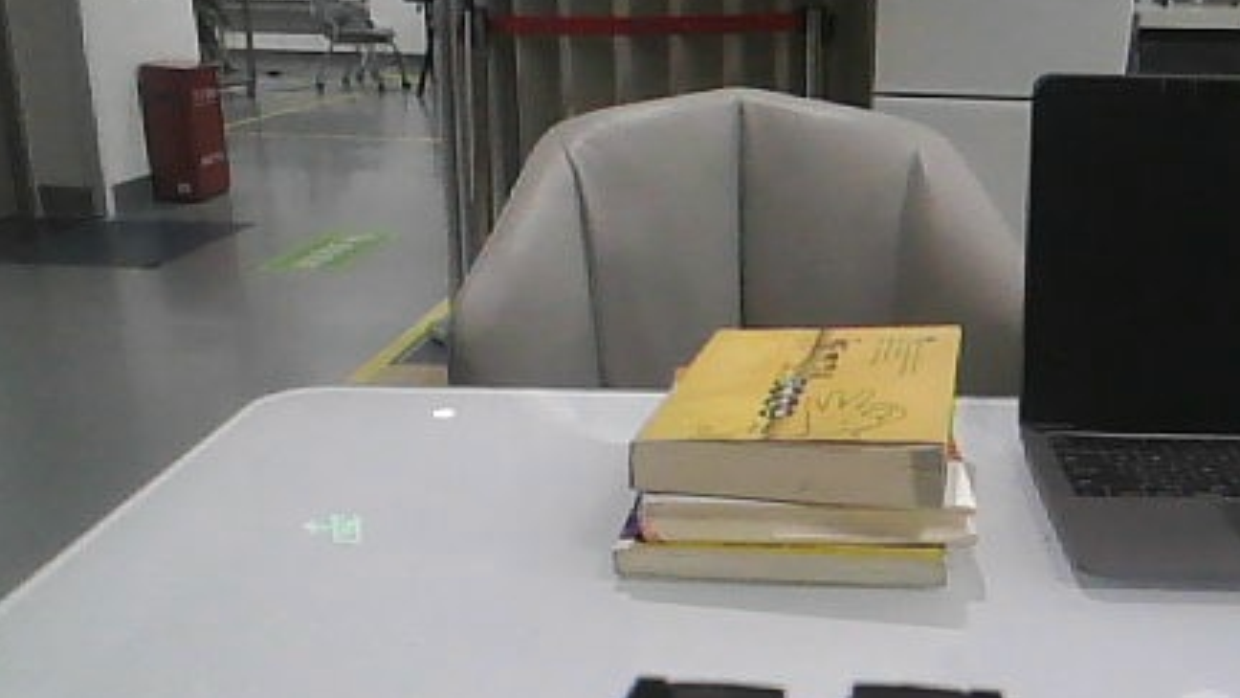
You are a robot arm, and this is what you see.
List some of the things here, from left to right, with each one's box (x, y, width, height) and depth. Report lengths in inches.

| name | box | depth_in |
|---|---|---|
| beige armchair | [451, 89, 571, 305] | 45.5 |
| yellow book | [629, 325, 333, 183] | 26.5 |

